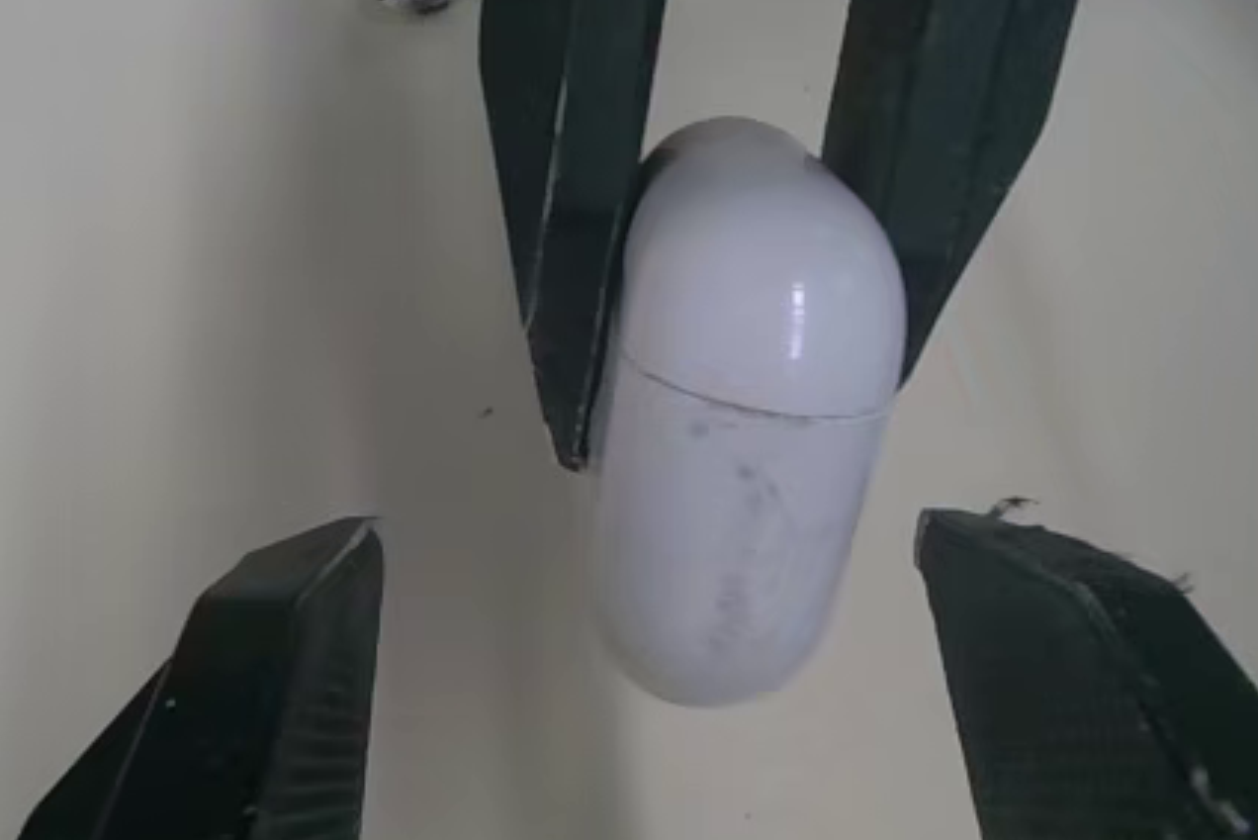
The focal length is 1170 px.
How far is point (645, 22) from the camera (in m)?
0.094
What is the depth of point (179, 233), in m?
0.217
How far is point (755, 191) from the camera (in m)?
0.092
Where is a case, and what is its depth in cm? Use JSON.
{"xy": [746, 440], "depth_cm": 8.5}
